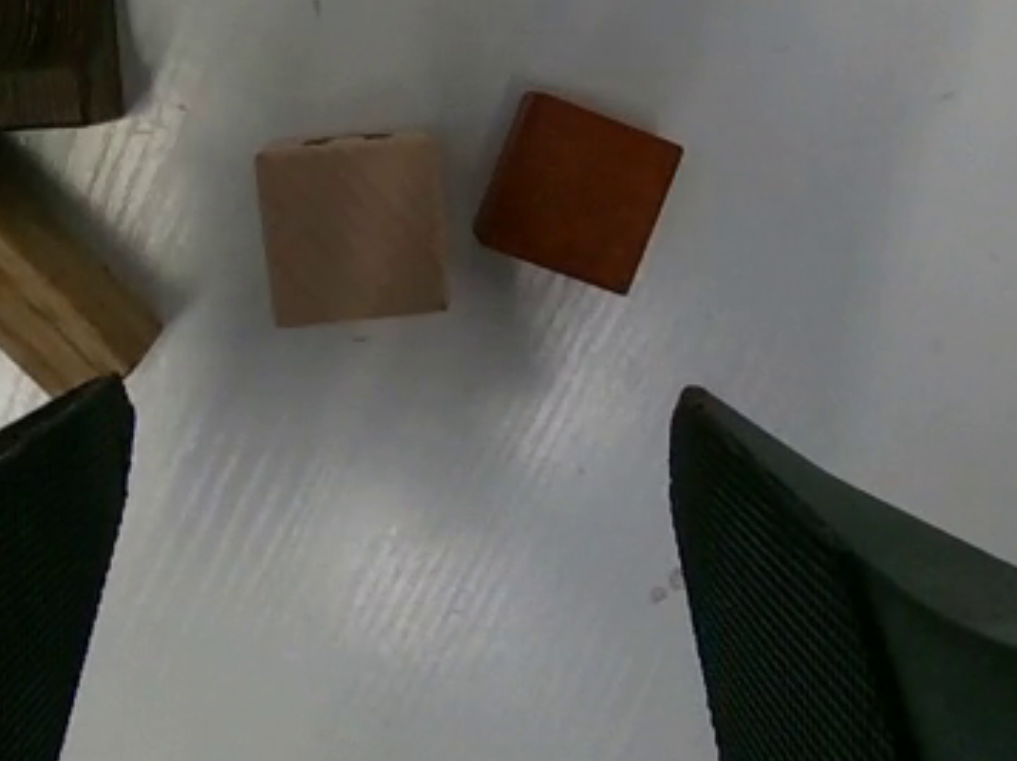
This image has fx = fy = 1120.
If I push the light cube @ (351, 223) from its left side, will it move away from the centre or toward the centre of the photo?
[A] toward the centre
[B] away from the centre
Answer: A
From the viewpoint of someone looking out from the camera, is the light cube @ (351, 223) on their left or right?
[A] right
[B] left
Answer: B
